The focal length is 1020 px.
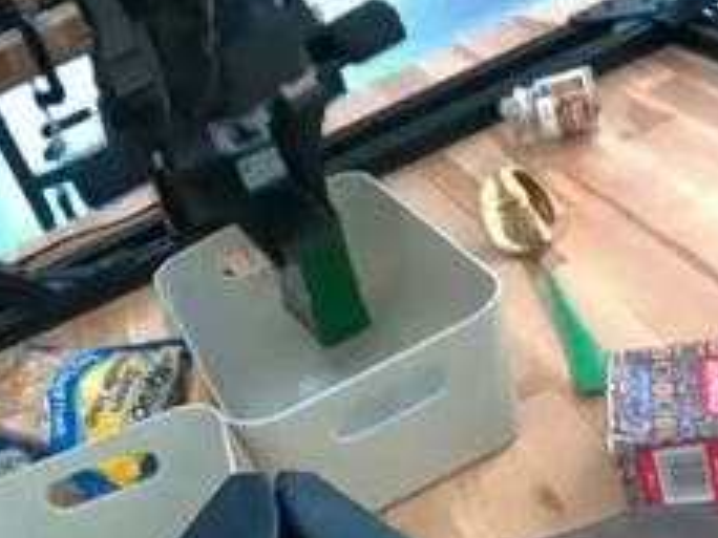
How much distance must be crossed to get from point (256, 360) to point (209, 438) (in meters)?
0.163

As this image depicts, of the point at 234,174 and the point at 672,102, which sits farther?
the point at 672,102

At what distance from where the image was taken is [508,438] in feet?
1.625

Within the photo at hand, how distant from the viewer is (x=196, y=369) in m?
0.602

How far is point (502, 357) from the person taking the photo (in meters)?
0.469

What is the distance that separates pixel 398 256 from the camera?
594 mm

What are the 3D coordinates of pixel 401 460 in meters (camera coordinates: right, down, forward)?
(0.018, 0.089, 0.478)

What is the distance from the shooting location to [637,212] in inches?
25.01

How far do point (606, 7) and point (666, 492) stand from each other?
0.528m

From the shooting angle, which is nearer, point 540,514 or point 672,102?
point 540,514

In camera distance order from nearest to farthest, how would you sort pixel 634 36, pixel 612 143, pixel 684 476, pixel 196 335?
1. pixel 684 476
2. pixel 196 335
3. pixel 612 143
4. pixel 634 36

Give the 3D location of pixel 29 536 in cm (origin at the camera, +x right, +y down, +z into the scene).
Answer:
(-15.8, 12.8, 46.9)

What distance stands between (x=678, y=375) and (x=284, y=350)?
9.78 inches

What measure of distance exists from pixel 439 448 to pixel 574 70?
34.1cm

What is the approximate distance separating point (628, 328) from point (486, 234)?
0.146 meters

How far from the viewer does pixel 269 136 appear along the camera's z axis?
0.535m

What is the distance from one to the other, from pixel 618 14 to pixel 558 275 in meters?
0.315

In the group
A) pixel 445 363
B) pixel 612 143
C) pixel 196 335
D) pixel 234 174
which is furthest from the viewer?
pixel 612 143

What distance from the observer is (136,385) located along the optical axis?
0.576m

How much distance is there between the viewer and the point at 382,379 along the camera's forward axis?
44.9cm

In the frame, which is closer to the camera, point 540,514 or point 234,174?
point 540,514

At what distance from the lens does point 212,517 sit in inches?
3.57

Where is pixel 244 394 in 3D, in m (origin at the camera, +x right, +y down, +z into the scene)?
(-0.069, 0.074, 0.598)
